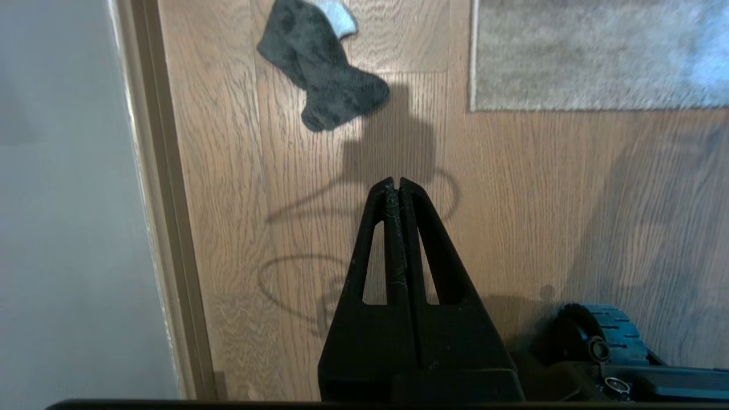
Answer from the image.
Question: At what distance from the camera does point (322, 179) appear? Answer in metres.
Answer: Roughly 0.535m.

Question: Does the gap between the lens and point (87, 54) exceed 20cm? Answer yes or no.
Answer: yes

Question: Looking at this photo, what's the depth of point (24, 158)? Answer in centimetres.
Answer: Estimated at 30.2cm.

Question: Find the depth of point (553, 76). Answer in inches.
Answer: Maybe 19.1in.

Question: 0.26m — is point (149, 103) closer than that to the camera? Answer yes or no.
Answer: no

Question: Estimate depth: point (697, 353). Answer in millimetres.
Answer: Around 606mm.

